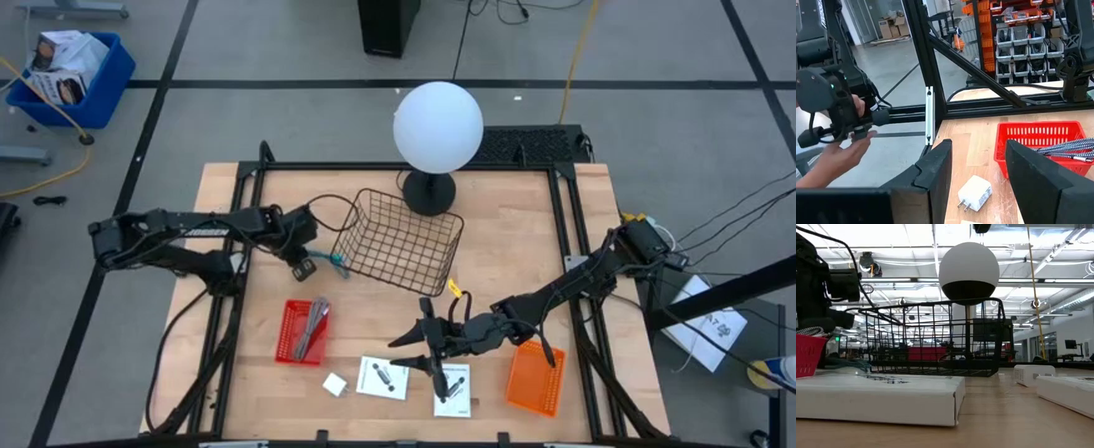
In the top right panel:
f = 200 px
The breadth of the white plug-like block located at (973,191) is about 4.3 cm.
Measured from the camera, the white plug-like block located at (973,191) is 32.6 cm away.
